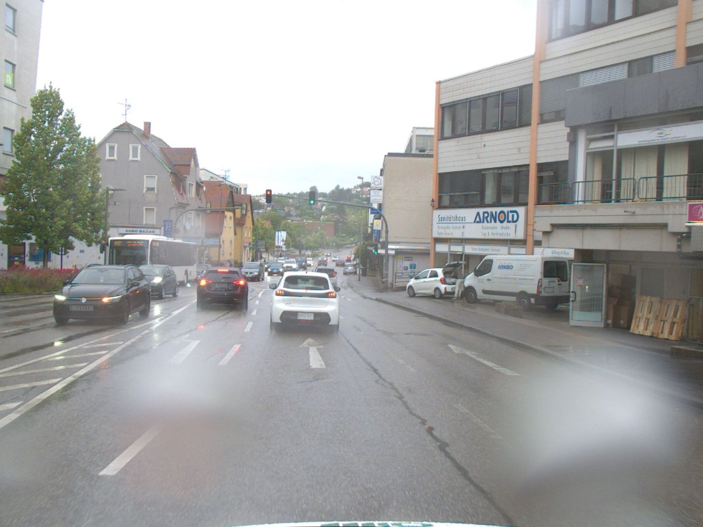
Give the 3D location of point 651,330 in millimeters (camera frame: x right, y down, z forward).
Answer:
(9549, 2014, 22731)

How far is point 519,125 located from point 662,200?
15655 mm

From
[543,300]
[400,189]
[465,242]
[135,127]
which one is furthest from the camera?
[135,127]

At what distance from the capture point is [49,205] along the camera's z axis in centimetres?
4424

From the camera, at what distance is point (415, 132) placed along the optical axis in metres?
66.4

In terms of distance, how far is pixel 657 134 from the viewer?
22.6 meters

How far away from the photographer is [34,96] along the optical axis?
50626 millimetres

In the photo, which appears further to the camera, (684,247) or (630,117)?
(630,117)

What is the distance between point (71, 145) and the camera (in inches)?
1863

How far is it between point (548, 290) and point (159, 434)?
84.6ft

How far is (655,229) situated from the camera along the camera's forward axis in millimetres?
20770

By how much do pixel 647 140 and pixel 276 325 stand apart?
1408 centimetres

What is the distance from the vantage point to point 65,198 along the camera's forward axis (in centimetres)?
4595

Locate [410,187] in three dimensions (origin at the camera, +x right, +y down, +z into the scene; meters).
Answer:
(5.07, -6.19, 60.84)

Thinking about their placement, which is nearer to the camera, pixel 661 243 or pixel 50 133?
pixel 661 243

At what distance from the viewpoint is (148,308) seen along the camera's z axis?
2114 centimetres

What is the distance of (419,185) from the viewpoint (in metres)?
60.8

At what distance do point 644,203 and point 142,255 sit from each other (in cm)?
2804

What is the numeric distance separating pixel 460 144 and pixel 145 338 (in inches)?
1072

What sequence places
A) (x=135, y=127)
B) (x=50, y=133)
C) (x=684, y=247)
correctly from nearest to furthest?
1. (x=684, y=247)
2. (x=50, y=133)
3. (x=135, y=127)

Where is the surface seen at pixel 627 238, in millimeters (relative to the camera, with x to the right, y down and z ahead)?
(8355, -720, 21604)

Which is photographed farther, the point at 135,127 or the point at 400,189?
the point at 135,127

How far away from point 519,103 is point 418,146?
1239 inches
